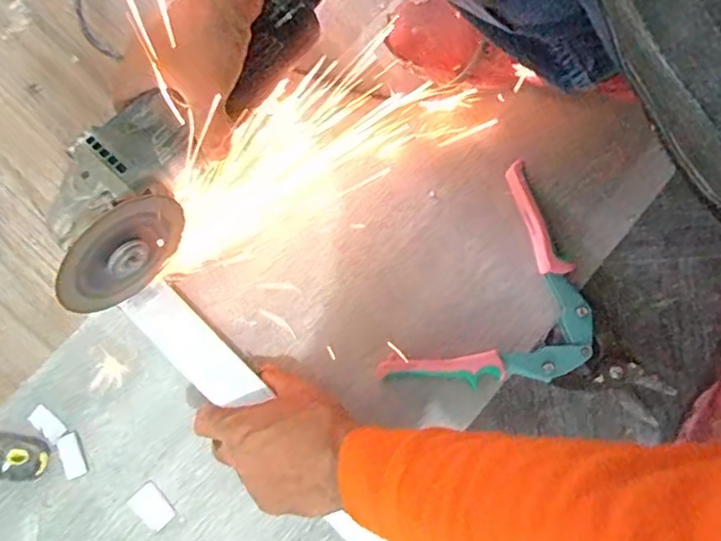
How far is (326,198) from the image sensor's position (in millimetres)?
508

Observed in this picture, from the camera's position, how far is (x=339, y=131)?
1.693 feet

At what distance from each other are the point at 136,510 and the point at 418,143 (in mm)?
390

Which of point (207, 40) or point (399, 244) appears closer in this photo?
point (207, 40)

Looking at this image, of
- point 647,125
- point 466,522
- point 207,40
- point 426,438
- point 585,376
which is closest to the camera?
point 466,522

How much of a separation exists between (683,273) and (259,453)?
0.388 m

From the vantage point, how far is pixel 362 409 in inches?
19.86

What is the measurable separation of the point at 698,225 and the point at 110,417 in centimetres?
53.1

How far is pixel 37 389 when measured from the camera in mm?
502

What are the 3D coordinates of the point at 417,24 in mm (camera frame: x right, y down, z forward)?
(50, -215, 527)

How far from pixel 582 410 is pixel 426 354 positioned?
0.135 metres

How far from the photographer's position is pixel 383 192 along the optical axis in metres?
0.537

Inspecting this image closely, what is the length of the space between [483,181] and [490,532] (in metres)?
0.355

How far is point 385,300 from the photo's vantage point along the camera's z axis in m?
0.521

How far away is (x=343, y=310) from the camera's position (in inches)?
20.43

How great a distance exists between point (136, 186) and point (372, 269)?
0.210 metres

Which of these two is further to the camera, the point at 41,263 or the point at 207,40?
the point at 41,263

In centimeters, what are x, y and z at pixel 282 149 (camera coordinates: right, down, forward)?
(-6.4, -10.0, 49.7)

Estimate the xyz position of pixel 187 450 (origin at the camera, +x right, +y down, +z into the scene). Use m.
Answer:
(-0.142, 0.148, 0.495)

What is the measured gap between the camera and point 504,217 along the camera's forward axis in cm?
53.5

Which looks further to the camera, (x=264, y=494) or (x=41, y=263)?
(x=41, y=263)

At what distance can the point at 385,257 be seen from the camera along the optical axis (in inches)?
20.82

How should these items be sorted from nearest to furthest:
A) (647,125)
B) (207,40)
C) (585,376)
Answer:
(207,40), (585,376), (647,125)
